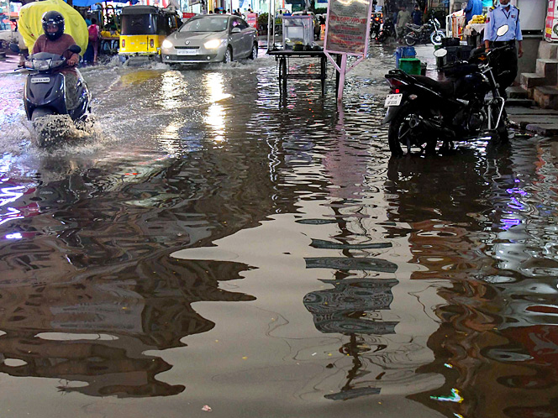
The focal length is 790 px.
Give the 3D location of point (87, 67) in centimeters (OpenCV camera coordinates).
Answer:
(-642, -475, 2650)

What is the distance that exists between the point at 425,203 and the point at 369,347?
3.12 m

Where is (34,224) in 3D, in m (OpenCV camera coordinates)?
(-1.82, 0.11, 5.79)

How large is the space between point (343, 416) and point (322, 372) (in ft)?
1.30

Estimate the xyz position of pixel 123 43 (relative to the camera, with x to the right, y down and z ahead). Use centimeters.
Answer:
(-592, -632, 3027)

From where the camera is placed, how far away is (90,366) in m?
3.42

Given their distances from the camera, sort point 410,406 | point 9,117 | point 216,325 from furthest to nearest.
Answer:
point 9,117 → point 216,325 → point 410,406

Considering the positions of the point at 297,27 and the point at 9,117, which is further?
the point at 297,27

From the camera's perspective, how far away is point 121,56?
29925 mm

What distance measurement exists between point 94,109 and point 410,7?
41.9m

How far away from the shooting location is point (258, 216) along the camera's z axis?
606 centimetres

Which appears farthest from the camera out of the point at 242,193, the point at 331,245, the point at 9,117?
the point at 9,117

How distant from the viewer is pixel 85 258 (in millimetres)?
4966

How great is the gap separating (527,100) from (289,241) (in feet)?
31.3

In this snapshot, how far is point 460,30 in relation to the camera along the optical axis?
22.8 m

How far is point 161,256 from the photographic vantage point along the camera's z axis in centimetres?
501

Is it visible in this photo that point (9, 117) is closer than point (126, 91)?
Yes

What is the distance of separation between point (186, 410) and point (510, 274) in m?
2.43

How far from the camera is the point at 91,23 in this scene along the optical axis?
29.9 meters

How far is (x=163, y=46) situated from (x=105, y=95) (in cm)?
897

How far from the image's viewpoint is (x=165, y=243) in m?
5.30

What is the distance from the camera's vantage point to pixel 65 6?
413 inches

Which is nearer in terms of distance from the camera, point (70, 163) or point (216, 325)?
point (216, 325)
